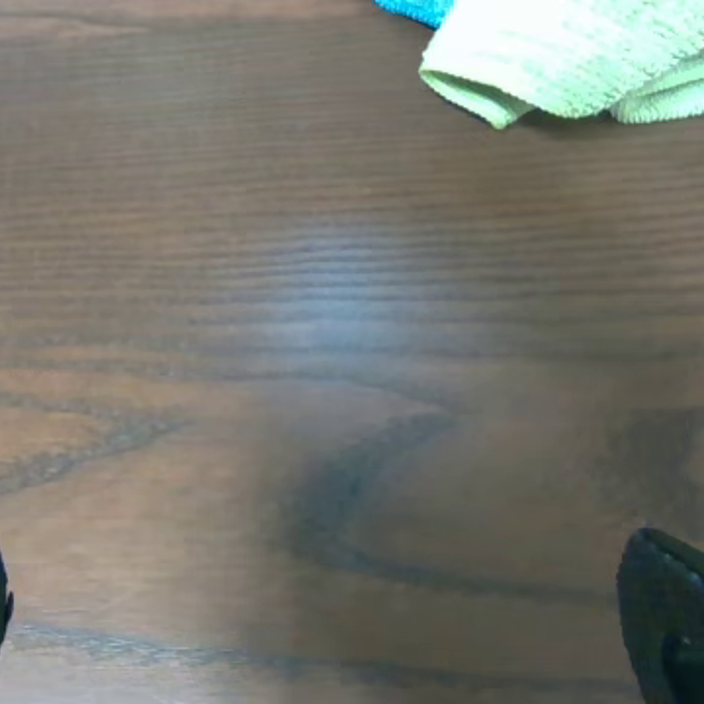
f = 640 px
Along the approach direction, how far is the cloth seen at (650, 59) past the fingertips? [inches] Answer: 6.3
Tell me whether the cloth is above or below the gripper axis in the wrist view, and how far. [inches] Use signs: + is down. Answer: -2.8
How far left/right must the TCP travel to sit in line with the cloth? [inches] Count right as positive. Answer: 4.5
